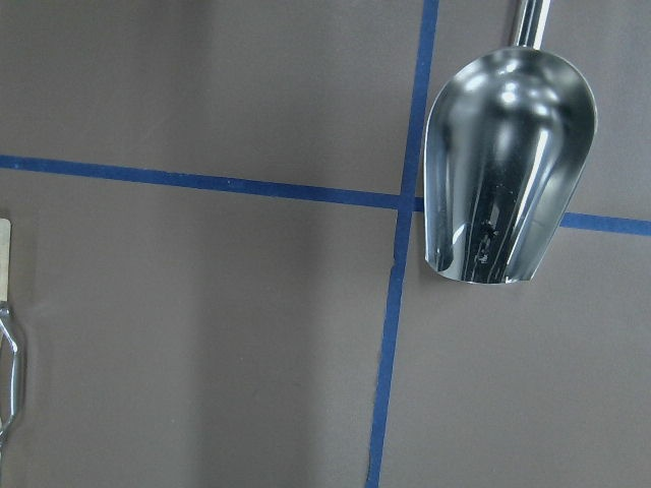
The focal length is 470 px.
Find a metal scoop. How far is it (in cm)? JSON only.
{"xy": [504, 162], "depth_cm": 29.1}
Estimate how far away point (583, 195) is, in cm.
31.6
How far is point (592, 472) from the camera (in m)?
0.328
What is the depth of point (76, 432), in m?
0.361
